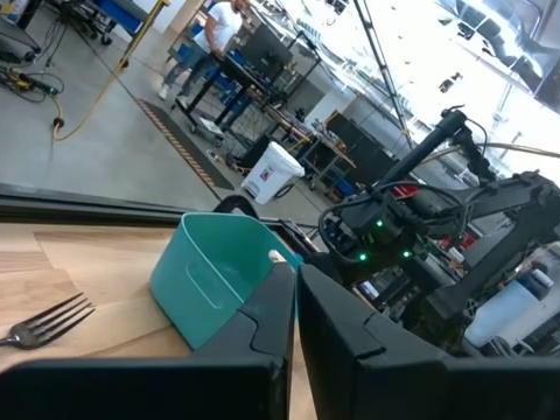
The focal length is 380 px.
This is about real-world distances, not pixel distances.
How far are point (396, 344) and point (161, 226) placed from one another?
0.452m

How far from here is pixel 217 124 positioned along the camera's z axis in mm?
4907

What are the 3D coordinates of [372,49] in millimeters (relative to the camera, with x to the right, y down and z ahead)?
(1113, -1935, 4621)

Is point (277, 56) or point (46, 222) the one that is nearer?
point (46, 222)

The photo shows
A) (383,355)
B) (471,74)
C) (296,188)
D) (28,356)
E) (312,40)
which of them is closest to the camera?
(383,355)

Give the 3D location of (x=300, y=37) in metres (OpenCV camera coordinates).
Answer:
(0.251, -2.158, 4.765)

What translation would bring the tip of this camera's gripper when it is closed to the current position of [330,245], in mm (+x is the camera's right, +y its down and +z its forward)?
(76, 37, 502)

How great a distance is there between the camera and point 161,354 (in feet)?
1.024

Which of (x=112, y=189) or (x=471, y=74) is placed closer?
(x=112, y=189)

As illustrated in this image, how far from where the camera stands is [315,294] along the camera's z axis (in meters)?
0.084

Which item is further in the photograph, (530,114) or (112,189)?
(530,114)

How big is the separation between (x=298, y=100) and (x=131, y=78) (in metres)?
2.082

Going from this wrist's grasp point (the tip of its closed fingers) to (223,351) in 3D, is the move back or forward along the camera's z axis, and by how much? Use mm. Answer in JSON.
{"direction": "back", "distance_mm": 52}

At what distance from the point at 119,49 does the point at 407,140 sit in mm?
3900

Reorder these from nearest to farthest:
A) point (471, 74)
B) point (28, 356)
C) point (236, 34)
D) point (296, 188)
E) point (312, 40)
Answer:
1. point (28, 356)
2. point (236, 34)
3. point (471, 74)
4. point (312, 40)
5. point (296, 188)

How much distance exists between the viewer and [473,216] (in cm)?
57.0

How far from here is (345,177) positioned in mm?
4925

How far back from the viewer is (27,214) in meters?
0.316

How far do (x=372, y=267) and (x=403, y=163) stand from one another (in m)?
0.713

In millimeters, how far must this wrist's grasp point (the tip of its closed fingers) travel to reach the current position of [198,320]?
244

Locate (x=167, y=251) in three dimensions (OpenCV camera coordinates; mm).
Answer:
(-105, 39, 348)

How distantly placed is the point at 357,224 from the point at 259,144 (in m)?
4.280

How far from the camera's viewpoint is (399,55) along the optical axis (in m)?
4.556

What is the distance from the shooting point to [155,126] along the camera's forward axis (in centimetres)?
381.6

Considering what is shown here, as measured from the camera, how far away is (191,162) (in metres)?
3.691

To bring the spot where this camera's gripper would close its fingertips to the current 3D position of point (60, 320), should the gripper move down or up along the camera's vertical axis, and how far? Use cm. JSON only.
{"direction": "down", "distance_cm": 6.1}

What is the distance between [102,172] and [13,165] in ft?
2.005
